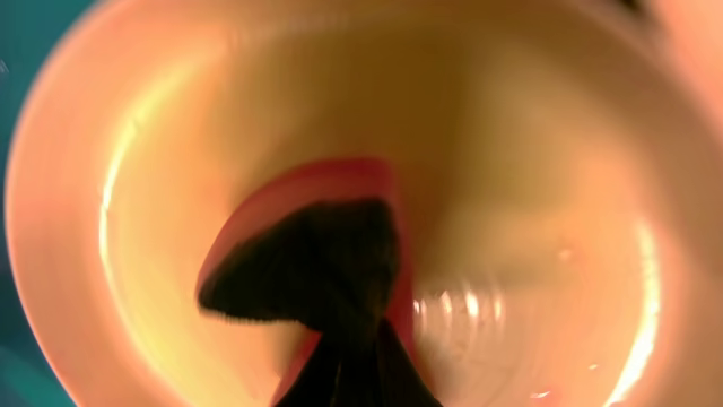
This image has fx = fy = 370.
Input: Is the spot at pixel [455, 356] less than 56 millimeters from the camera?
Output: No.
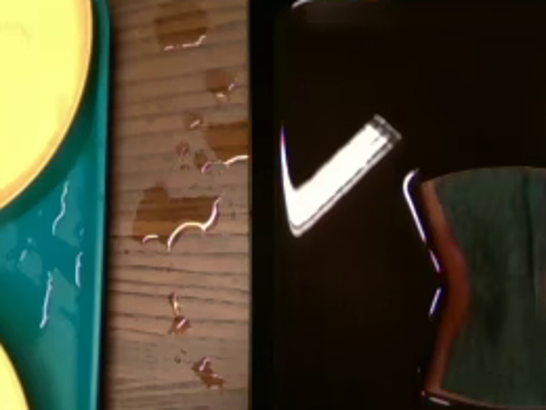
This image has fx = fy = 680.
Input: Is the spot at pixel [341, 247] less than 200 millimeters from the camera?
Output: No.
